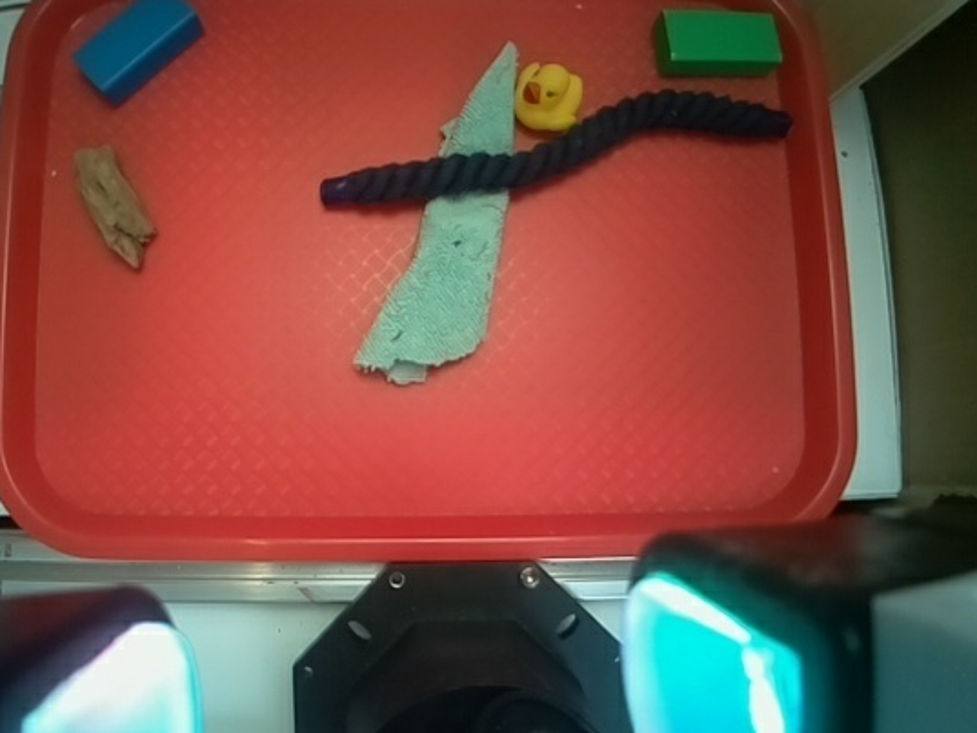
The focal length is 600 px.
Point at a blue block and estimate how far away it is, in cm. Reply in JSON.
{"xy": [159, 24], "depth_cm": 28.9}
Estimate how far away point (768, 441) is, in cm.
29.1
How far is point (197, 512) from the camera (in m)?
0.286
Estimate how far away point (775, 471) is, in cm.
29.0
